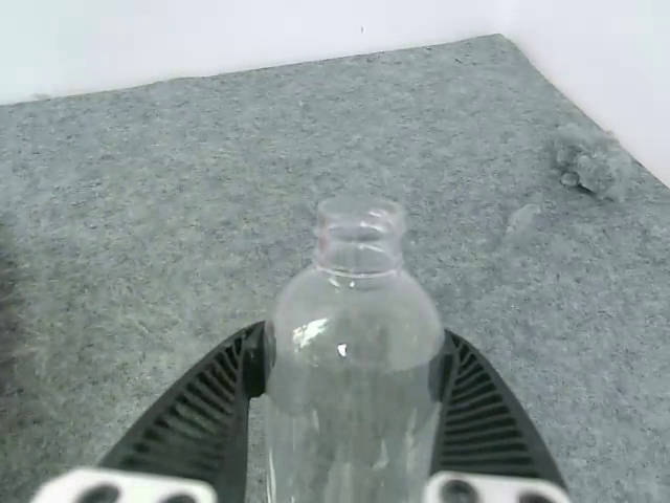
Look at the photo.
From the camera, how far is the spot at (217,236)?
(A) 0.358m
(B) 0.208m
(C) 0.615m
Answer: (A) 0.358m
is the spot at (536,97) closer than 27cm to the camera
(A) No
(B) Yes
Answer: (A) No
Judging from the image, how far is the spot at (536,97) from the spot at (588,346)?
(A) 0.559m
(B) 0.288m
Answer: (B) 0.288m
